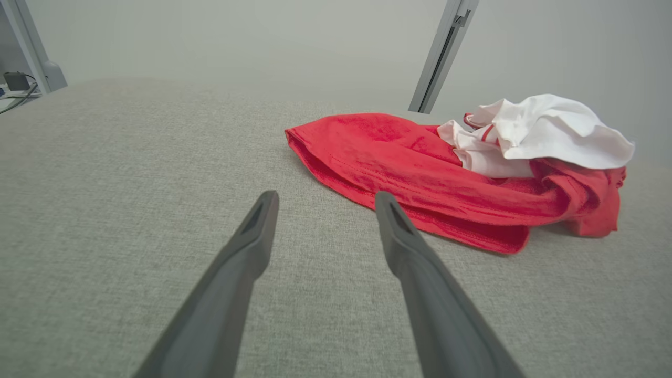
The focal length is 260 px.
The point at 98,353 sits 11.0 cm from the camera.
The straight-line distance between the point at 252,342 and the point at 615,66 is 98.3 cm.
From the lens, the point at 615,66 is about 62.0 cm away.
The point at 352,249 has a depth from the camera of 17.2 cm.
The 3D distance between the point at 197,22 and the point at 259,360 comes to 72.0 cm.
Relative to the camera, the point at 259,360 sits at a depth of 11.9 cm.
